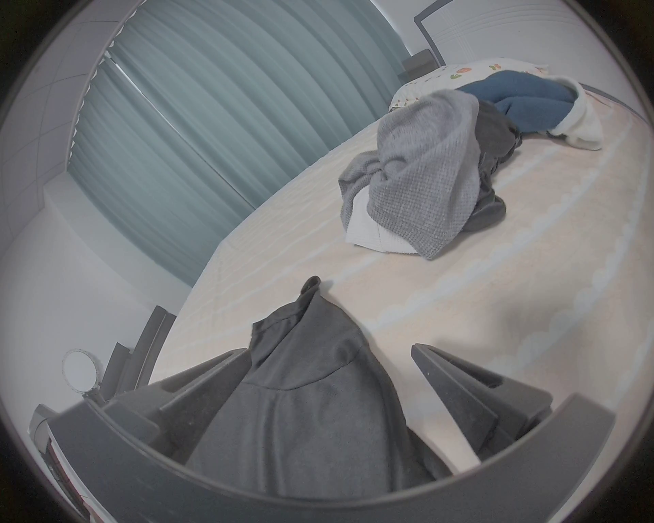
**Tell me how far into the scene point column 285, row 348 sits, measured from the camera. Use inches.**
~7.2 inches

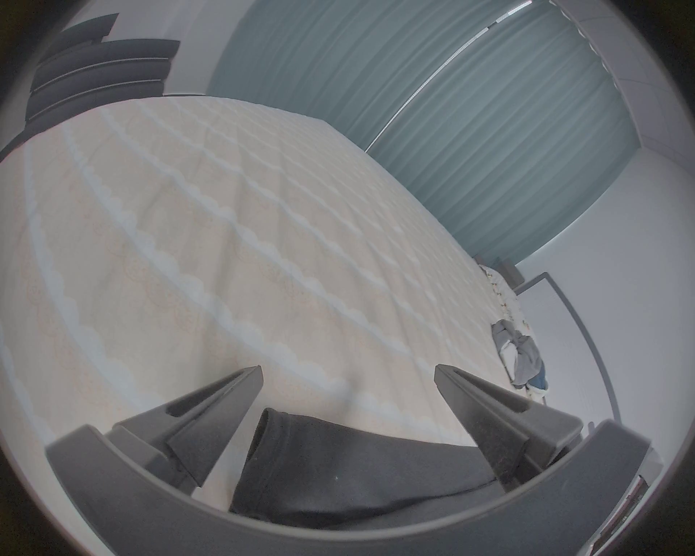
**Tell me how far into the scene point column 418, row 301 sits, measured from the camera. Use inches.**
~12.0 inches

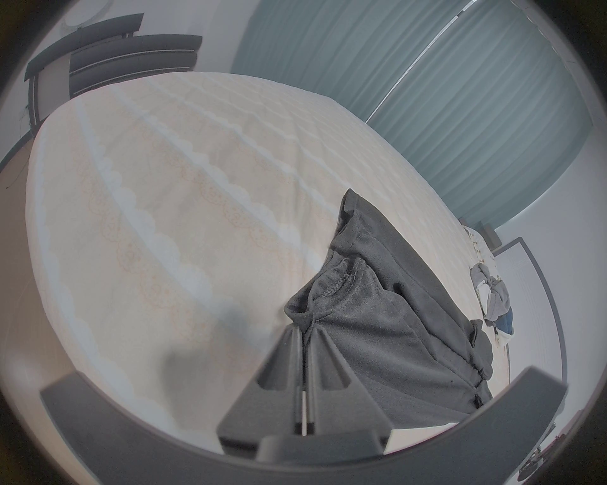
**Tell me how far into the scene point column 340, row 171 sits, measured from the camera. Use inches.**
~10.0 inches

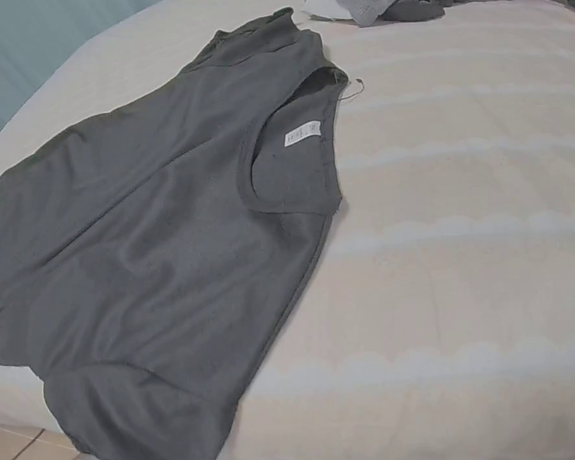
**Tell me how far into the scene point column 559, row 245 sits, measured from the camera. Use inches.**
~6.2 inches

